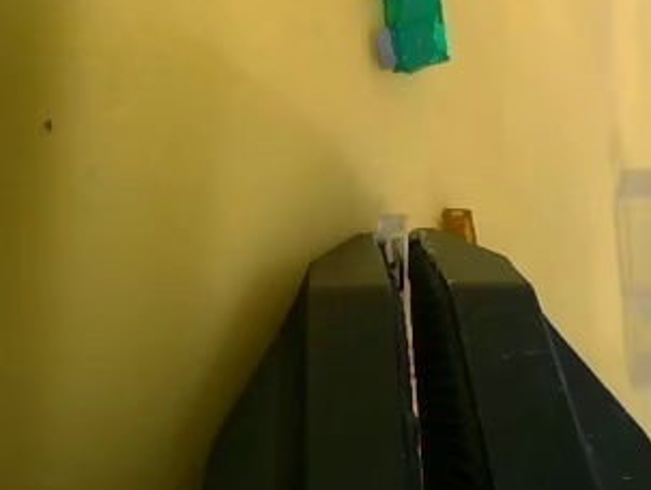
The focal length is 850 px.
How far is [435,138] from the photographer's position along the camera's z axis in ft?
0.44

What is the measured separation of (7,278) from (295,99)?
4.2 cm

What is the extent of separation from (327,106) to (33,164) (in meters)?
0.04

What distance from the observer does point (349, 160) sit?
0.10 m

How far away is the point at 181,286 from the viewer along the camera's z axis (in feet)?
0.25

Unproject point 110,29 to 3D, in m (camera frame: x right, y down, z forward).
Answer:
(-0.017, -0.017, 0.067)

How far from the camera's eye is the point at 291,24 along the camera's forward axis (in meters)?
0.09

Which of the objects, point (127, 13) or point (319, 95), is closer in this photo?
point (127, 13)

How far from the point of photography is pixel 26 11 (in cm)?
6.1

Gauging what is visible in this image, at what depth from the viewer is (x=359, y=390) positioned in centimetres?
6.9

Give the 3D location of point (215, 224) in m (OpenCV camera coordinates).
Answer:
(-0.010, -0.002, 0.079)

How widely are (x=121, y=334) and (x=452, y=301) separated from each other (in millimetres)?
31

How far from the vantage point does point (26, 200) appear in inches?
2.41

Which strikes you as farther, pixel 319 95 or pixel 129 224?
pixel 319 95

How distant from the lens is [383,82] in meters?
0.12

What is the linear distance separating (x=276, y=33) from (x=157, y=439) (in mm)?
43

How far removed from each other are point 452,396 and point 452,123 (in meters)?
0.08

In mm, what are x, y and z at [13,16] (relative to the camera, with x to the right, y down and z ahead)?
(-23, -17, 60)

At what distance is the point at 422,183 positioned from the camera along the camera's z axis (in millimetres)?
128

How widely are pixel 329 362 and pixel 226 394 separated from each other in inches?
0.54
